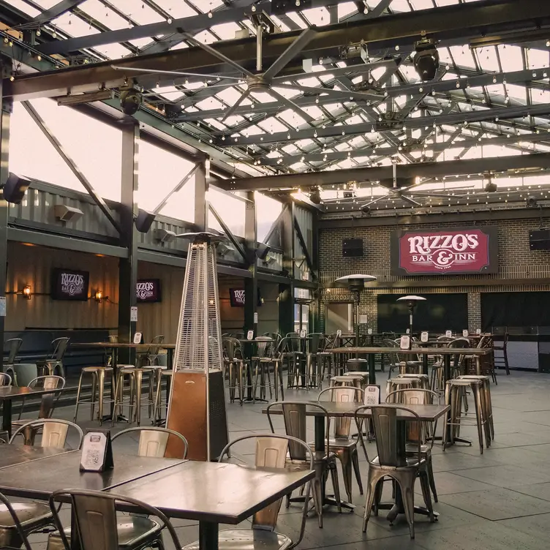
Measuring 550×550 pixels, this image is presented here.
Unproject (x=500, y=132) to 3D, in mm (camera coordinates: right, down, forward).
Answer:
(5452, -3455, 15016)

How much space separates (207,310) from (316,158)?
7.95m

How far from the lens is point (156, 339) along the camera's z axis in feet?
38.3

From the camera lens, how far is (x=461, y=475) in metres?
5.31

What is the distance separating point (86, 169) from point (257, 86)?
213 inches

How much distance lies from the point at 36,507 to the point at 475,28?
18.3 feet

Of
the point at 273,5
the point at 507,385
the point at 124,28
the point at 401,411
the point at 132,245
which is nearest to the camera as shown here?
the point at 401,411

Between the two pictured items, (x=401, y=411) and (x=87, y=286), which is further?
(x=87, y=286)

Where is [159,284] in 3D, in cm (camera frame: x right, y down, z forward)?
(-279, 24, 1496)

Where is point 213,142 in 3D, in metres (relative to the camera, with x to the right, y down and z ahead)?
(-1.26, -2.74, 12.80)

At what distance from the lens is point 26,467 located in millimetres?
2879

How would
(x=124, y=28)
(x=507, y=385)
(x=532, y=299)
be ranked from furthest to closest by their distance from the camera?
1. (x=532, y=299)
2. (x=507, y=385)
3. (x=124, y=28)

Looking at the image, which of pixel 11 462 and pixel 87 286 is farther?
pixel 87 286

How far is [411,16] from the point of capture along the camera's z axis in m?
6.14

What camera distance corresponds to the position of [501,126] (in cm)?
1479

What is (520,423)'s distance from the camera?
8023 mm

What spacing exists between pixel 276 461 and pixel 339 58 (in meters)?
4.77

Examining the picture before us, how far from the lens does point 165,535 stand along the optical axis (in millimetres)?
3799

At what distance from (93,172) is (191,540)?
7.63 m

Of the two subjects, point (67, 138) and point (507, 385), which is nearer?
point (67, 138)

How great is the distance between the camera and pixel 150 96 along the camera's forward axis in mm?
10867

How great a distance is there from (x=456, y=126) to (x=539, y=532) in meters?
13.7

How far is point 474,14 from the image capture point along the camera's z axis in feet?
19.5
